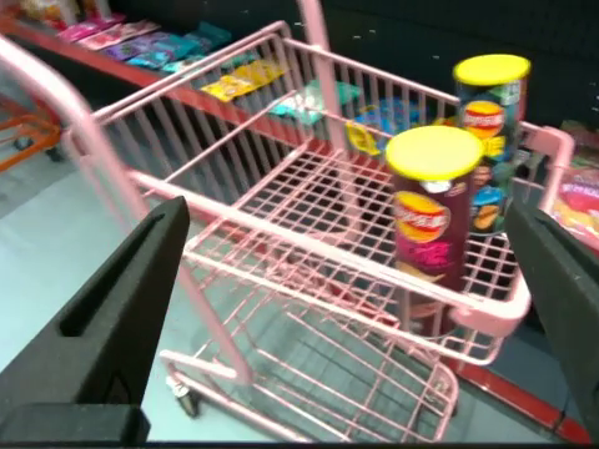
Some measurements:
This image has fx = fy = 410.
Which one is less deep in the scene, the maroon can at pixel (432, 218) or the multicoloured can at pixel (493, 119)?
The maroon can is the nearer one.
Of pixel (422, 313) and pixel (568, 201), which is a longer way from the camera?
The farther one is pixel (568, 201).
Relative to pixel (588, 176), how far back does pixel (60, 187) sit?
Something like 99.1 centimetres.
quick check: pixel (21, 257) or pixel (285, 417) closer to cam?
Pixel (285, 417) is nearer the lens.
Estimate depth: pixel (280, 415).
It's 96.5 centimetres away.
